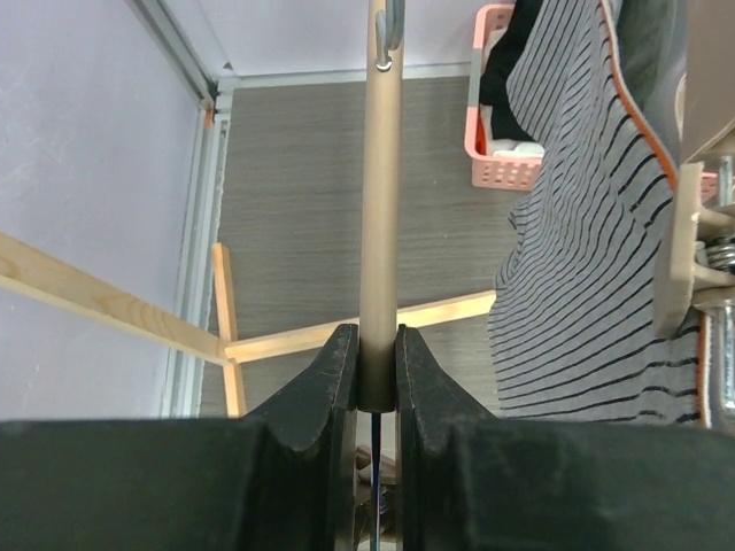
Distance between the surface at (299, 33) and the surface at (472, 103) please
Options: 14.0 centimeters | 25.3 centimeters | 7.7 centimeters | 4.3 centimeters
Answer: 25.3 centimeters
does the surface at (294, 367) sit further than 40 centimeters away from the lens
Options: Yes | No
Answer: Yes
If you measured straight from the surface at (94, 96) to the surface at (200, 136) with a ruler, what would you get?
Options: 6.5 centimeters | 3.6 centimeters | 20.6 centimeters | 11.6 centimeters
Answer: 20.6 centimeters
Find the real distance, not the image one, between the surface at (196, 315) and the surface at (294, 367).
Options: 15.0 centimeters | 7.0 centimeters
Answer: 15.0 centimeters
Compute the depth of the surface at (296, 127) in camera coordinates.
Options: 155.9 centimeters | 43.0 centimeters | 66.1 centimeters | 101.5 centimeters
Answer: 66.1 centimeters
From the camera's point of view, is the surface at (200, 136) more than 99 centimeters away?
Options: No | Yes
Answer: No
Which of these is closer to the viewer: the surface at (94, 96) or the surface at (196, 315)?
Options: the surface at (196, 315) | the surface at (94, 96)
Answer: the surface at (94, 96)
